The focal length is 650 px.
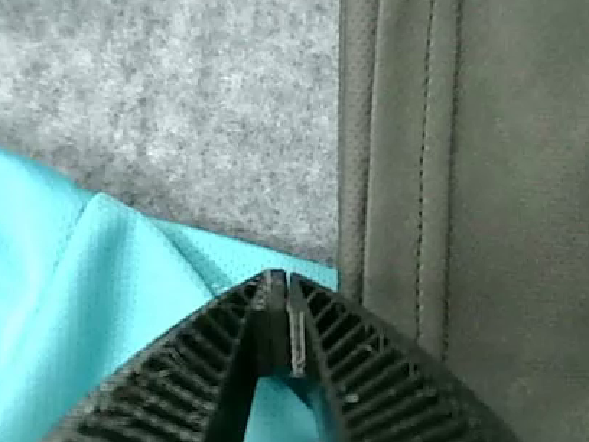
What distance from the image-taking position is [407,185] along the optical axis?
0.128 m

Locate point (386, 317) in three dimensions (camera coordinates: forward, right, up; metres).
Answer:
(0.128, 0.018, -0.019)

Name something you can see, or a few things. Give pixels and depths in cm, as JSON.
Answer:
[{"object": "olive shirt", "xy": [562, 132], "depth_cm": 12.5}]

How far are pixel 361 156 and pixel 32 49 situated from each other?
7.5 centimetres

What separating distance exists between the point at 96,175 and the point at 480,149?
80 millimetres

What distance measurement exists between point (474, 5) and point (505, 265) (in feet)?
0.170

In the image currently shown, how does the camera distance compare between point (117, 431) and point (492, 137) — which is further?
point (492, 137)

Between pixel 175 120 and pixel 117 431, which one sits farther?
pixel 175 120

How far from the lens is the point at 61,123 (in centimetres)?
14.1

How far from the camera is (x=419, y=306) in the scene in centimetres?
12.8

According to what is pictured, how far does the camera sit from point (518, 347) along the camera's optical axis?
12.8 cm

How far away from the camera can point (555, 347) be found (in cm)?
12.7

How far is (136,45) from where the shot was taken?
139 millimetres

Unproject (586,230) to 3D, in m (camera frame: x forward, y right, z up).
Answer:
(0.126, 0.056, -0.002)

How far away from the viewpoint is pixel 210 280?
130mm

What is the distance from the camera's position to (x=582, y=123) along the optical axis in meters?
0.125

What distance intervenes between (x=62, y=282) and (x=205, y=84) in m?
0.049
